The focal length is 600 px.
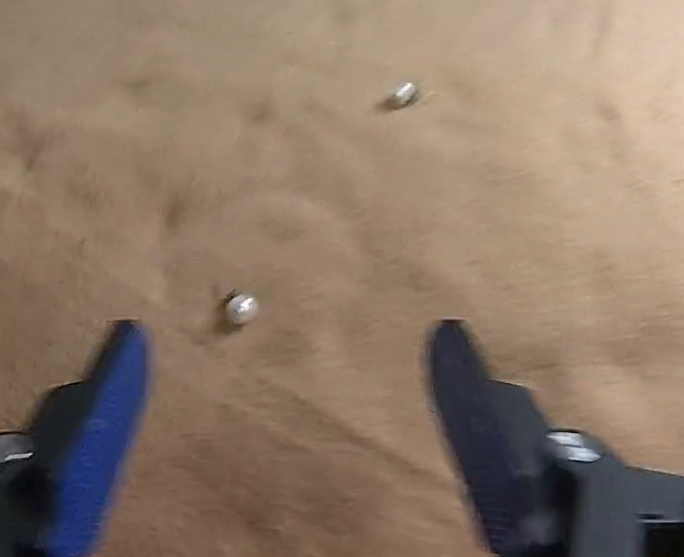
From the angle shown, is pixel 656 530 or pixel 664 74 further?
pixel 664 74

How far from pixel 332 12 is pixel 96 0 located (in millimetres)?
139

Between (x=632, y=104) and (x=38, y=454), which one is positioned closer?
(x=38, y=454)

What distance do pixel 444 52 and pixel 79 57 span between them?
0.18 meters

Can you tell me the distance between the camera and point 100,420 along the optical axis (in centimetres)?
8.5

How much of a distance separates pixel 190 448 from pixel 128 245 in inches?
3.11

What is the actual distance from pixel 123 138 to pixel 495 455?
205mm

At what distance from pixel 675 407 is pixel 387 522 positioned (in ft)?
0.31

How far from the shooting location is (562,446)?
7.9cm

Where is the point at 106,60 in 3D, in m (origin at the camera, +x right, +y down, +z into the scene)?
(-0.114, -0.103, 0.258)

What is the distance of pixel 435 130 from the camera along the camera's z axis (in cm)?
22.5

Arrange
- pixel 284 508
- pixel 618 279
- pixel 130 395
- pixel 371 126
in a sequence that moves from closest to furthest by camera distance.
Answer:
pixel 130 395 < pixel 284 508 < pixel 618 279 < pixel 371 126

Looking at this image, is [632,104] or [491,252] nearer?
[491,252]

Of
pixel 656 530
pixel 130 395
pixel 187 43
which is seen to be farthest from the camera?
pixel 187 43

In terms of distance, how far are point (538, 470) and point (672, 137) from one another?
0.20m

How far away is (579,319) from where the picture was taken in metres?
0.18

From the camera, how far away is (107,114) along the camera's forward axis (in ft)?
0.78

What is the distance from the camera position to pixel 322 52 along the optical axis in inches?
9.94

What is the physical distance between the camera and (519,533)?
0.07m

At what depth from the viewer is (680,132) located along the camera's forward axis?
21.9 centimetres

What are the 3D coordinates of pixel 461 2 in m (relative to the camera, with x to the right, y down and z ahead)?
(0.062, -0.135, 0.271)

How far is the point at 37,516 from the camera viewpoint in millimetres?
67

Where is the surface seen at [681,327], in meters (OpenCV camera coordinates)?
(0.113, 0.020, 0.175)
